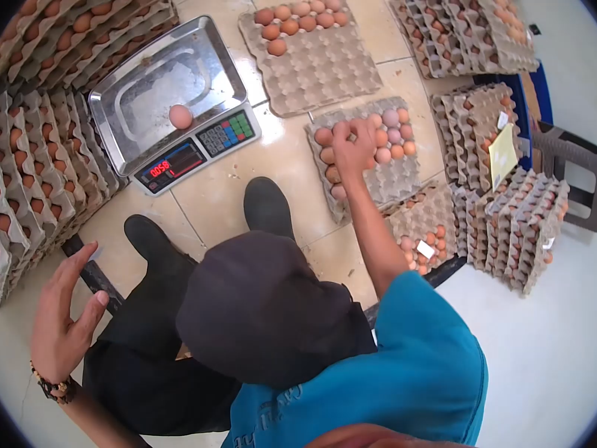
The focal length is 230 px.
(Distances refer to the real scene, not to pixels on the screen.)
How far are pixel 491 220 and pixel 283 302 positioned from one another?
0.691 m

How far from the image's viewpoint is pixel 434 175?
2.191ft

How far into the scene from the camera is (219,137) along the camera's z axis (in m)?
0.457

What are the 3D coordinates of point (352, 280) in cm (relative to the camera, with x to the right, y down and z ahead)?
(18.2, 19.4, 75.3)

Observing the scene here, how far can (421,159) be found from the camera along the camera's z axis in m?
0.648

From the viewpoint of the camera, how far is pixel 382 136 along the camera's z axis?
0.520m

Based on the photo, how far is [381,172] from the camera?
62.2 cm

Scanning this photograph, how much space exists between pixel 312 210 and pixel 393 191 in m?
0.249

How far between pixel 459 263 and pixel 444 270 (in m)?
0.070

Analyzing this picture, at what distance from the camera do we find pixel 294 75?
18.27 inches

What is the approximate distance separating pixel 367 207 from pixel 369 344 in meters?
0.250

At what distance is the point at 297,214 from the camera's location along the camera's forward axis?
2.023ft

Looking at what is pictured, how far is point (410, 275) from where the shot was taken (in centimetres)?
33.8

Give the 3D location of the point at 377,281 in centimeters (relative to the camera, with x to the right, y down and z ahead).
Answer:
(15.1, 11.2, 41.2)

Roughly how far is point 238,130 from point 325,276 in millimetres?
491

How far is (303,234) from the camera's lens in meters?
0.648

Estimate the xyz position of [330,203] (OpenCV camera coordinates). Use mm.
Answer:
(84, -55, 605)
